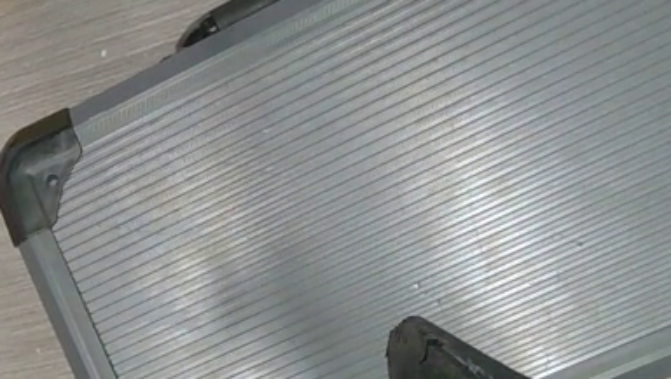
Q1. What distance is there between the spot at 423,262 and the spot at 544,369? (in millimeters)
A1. 63 millimeters

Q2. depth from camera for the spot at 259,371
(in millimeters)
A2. 314 millimeters

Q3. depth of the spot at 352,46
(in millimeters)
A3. 323 millimeters

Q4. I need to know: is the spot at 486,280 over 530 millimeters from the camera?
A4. Nope

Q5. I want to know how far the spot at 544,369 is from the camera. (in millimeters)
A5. 315 millimeters

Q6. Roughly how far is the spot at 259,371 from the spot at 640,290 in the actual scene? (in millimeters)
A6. 153 millimeters

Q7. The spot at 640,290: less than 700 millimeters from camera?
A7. Yep

